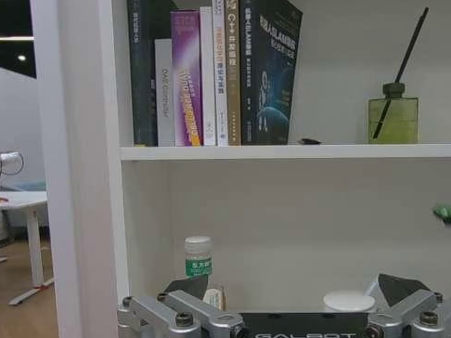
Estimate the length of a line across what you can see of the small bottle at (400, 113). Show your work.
True size ≈ 8.9 cm
Edges: (368, 113), (418, 113)
Size in the image = 418 - 368 = 50 px
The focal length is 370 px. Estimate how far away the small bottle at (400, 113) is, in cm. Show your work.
Depth = focal length × true size / size in the image = 370 × 8.9 / 50 = 65.9 cm
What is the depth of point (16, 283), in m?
3.109
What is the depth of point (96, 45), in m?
0.612
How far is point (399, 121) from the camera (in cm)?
68.7
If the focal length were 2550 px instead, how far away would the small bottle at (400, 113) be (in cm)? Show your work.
Depth = focal length × true size / size in the image = 2550 × 8.9 / 50 = 453.9 cm
